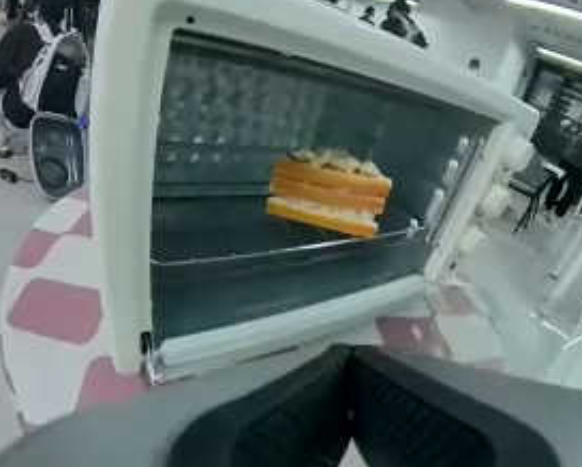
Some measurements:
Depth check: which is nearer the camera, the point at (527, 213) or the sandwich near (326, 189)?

sandwich near (326, 189)

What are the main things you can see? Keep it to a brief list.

White toaster oven, sandwich, wire rack, pink-and-white checked surface, people in the background, dark gripper fingers

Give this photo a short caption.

Food inside a white countertop oven

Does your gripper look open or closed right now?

It looks closed or nearly so, with the two dark fingers close together.

